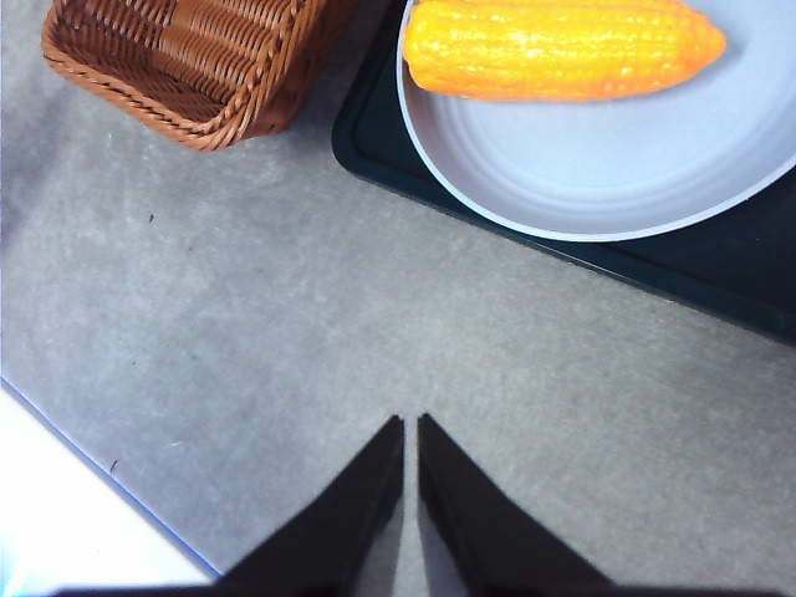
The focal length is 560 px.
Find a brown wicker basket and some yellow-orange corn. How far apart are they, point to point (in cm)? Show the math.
Brown wicker basket: at (188, 64), depth ≈ 36.9 cm
Yellow-orange corn: at (562, 51), depth ≈ 23.5 cm
Offset across the image ≈ 21.4 cm
Depth offset = 36.9 − 23.5 = 13.4 cm
Distance = √(offset across the image² + depth offset²) = √(21.4² + 13.4²) = 25.2 cm
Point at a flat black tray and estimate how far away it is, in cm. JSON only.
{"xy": [734, 266], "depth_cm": 23.1}
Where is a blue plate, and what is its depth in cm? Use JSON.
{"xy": [597, 174], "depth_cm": 25.9}
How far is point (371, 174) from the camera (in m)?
0.30
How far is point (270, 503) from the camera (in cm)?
30.2
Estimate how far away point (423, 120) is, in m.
0.28
